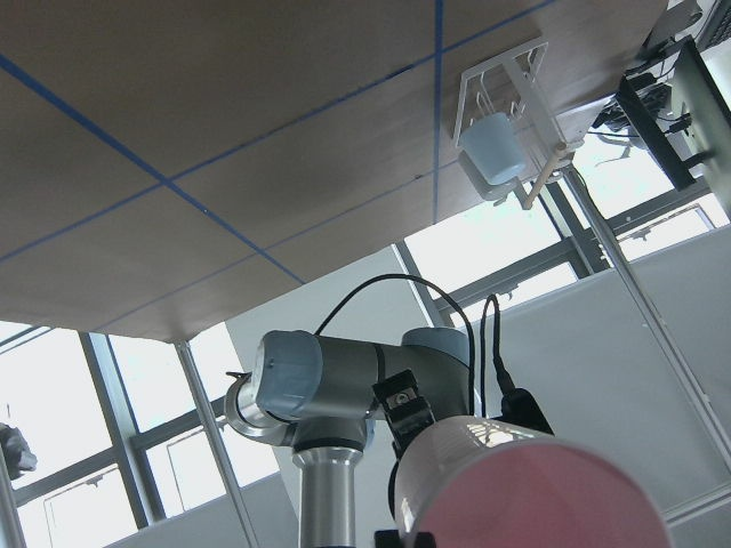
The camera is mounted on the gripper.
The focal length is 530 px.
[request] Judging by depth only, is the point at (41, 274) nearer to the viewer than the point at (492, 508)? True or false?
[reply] false
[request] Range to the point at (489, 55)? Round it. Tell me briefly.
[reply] 0.75 m, roughly.
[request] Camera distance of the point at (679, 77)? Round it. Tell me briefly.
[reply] About 1.04 m.
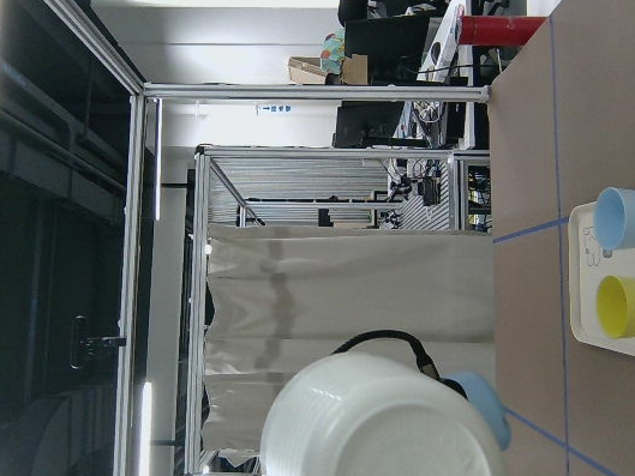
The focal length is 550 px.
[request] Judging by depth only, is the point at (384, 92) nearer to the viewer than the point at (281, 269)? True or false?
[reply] true
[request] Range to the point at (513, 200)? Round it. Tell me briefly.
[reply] 1.26 m, roughly.
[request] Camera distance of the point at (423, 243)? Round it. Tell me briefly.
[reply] About 1.96 m.
